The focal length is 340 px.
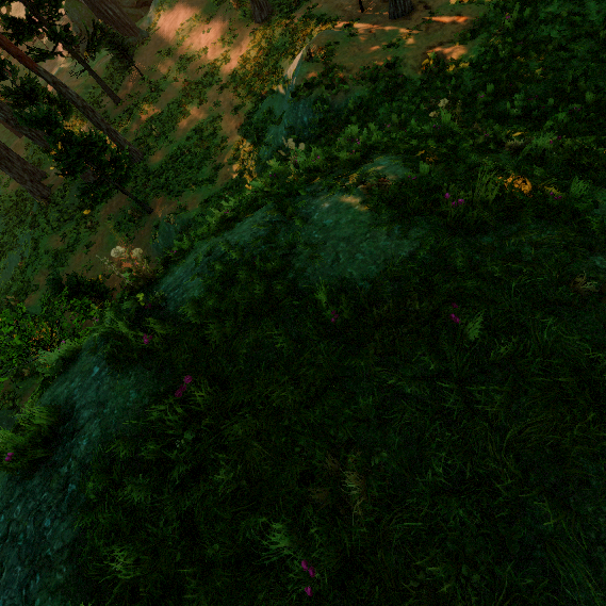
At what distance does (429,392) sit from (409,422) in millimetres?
270

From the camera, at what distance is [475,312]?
2.83 metres

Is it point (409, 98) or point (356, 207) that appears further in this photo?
point (409, 98)

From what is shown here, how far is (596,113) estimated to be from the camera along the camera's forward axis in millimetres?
6744

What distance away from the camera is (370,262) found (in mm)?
3500

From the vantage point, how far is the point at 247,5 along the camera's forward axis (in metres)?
21.6

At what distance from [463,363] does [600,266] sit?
161cm

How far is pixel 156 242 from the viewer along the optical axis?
53.0ft

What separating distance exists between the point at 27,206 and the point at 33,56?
930 cm

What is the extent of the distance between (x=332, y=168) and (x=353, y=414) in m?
4.80

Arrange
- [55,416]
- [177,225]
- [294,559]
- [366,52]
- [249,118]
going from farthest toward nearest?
[249,118] → [177,225] → [366,52] → [55,416] → [294,559]

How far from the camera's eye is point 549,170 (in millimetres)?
4003

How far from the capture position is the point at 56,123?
13810mm

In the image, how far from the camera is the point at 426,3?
12.3 m

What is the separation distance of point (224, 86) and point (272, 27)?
415 centimetres

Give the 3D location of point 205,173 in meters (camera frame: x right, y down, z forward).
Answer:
(-5.01, -6.69, 17.34)

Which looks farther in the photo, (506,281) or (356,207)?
(356,207)

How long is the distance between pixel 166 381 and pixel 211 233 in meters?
3.32

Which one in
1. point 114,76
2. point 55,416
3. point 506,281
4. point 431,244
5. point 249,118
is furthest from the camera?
point 114,76

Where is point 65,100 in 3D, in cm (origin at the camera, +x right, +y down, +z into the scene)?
(-1384, -1184, 1970)

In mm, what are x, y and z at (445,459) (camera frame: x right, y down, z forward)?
(950, 1034, 2287)

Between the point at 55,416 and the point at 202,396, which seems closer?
the point at 202,396

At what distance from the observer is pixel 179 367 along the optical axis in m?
3.49
